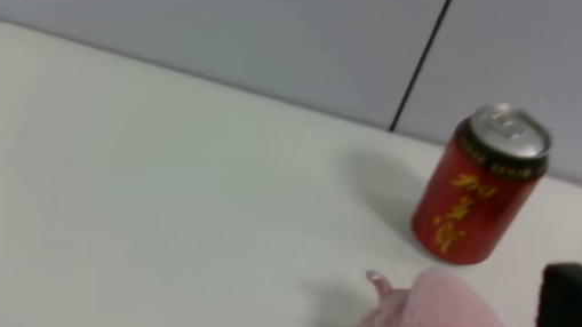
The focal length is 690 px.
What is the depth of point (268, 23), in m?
0.616
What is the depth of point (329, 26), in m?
0.609
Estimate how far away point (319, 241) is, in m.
0.515
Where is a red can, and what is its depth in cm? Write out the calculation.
Position in the image: (479, 184)
Endpoints: (430, 253), (526, 112)
Size in the image = √((526 - 430)² + (253 - 112)²) = 171 px
True size ≈ 12.2 cm
Distance = focal length × true size / size in the image = 690 × 12.2 / 171 = 49.2 cm
